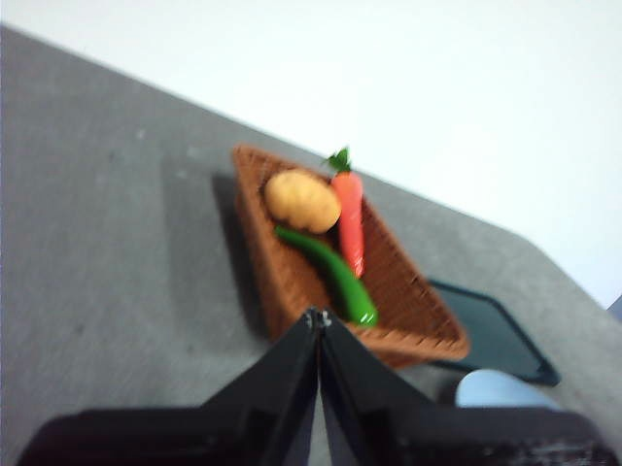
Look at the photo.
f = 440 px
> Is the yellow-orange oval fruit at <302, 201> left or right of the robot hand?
Left
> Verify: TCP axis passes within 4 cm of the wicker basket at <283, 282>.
No
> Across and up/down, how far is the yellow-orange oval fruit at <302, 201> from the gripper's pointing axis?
1.7 cm left, 6.7 cm down
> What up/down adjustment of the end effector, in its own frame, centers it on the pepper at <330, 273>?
12.0 cm down
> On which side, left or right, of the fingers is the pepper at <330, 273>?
Right
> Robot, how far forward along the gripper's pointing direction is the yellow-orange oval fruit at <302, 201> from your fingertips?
35.8 cm
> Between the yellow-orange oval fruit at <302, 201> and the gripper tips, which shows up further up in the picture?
The yellow-orange oval fruit at <302, 201>
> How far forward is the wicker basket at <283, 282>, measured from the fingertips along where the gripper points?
17.5 cm
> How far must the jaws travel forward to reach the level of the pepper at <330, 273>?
28.4 cm
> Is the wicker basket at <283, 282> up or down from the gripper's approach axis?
Down
